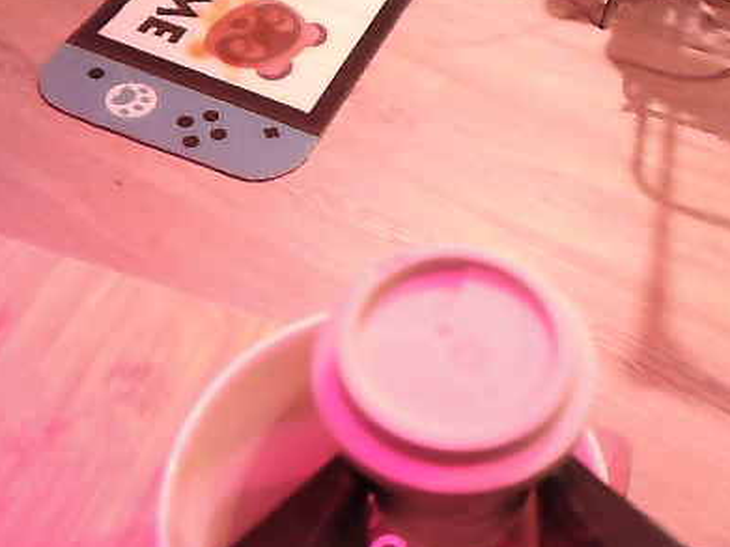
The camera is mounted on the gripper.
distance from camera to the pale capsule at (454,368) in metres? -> about 0.098 m
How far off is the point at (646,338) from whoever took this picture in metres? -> about 1.124 m
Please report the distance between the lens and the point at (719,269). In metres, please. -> about 1.198 m
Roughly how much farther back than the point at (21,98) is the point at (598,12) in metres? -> about 0.227 m
